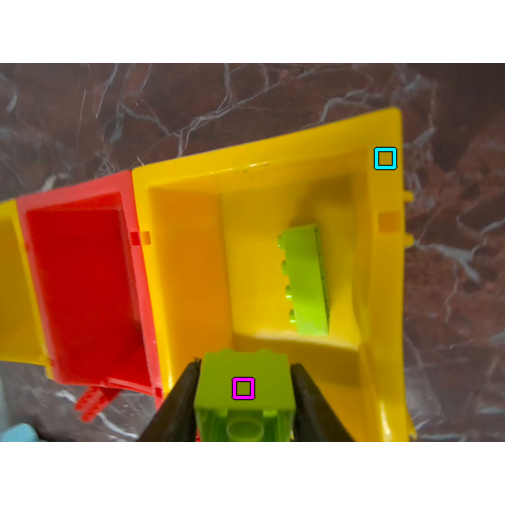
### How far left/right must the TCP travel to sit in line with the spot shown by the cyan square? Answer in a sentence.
With respect to the gripper tips, the lateral displacement of the spot shown by the cyan square is 50 mm right.

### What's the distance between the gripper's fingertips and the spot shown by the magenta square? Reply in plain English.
Straight-line range from the fingertips to the spot shown by the magenta square: 19 mm.

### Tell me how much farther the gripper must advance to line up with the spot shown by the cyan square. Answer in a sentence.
The approach depth from the fingertips to the spot shown by the cyan square is about 17 mm.

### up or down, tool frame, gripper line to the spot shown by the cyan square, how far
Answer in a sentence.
Looking through the wrist camera, the vertical separation between the gripper's forward line and the spot shown by the cyan square is 78 mm up.

